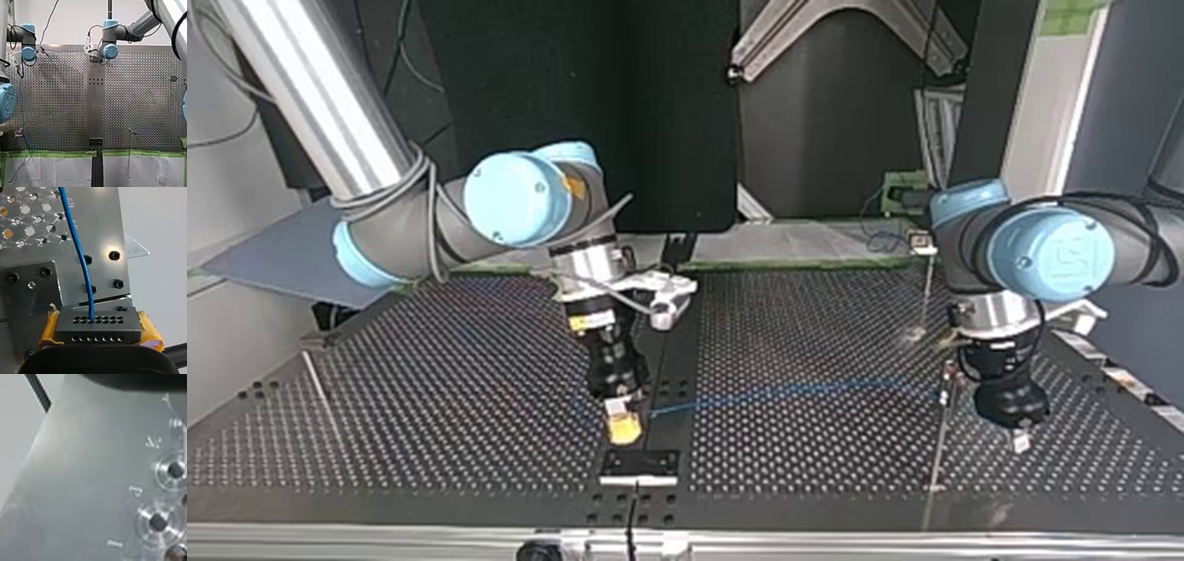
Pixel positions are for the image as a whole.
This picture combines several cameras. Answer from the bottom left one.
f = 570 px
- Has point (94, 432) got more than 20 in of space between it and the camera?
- no
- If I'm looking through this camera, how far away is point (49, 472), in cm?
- That's 22.1 cm.
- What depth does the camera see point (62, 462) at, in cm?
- The camera is 22.1 cm from point (62, 462).
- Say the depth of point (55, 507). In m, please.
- Its depth is about 0.213 m.
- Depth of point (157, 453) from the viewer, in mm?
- Its depth is about 206 mm.
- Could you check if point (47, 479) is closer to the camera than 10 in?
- yes
